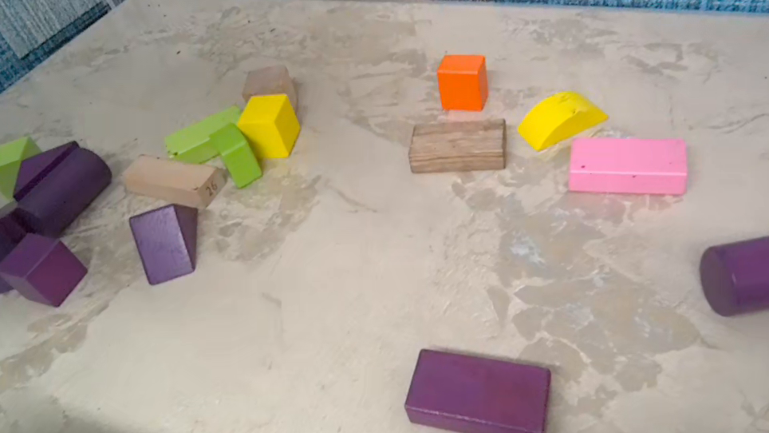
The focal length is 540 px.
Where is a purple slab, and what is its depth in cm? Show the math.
Location: (471, 395)
Edge pixels: (411, 381), (546, 409)
Size in pixels = sqrt((546 - 411)**2 + (409 - 381)**2) = 138 px
Real size ~ 5.9 cm
Depth = focal length * real size / size in pixels = 540 * 5.9 / 138 = 23.1 cm
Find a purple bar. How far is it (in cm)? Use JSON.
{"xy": [40, 268], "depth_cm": 32.2}
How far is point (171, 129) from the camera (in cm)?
44.1
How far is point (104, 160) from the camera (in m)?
0.434
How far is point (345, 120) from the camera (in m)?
0.402
